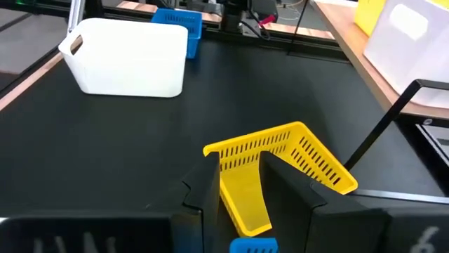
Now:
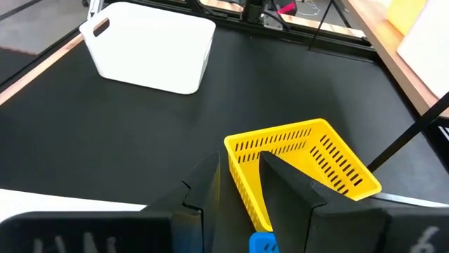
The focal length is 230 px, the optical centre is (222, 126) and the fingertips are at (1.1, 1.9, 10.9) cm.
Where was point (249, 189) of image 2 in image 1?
[229, 196]
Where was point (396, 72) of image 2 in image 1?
[362, 72]
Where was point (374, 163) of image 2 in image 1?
[350, 161]
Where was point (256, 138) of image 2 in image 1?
[236, 144]
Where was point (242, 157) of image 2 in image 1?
[224, 165]
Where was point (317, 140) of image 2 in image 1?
[296, 143]
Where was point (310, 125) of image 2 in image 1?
[288, 128]
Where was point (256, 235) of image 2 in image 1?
[237, 241]
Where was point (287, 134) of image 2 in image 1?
[266, 139]
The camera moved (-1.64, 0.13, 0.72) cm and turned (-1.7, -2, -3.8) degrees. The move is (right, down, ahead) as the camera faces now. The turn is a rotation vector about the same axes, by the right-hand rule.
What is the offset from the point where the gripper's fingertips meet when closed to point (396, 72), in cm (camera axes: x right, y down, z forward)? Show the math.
Same point in image 1: (362, 72)
Lens distortion: small
Corrected for the turn = (362, 72) rotated by (1.7, 2, 3.8) degrees = (378, 73)
Disparity in x = 378 - 396 = -18 px
Pixels from centre = 378 - 222 = 156 px
Depth = (focal length * move right - pixels from centre * move ahead) / disparity = (230 * (-1.64) - 156 * 0.72) / (-18) = (-377.2 - 112.32) / (-18) = -489.52 / (-18) = 27.2 cm
Right of the camera: about 20.8 cm
Down from the camera: about -6.5 cm
From the fingertips = (right, down, depth) - fingertips = (20.8, -6.5, 27.2) - (1.1, 1.9, 10.9) = (19.7, -8.4, 16.3) cm
Between the fingers? no
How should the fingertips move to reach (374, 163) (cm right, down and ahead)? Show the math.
Same point in image 1: (350, 161)
Lens distortion: small, but the parallax is too slight for a reliable depth
Estimated depth: about 26.6 cm
Right of the camera: about 17.8 cm
Down from the camera: about 4.3 cm
From the fingertips = (right, down, depth) - fingertips = (17.8, 4.3, 26.6) - (1.1, 1.9, 10.9) = (16.7, 2.4, 15.7) cm
Between the fingers? no
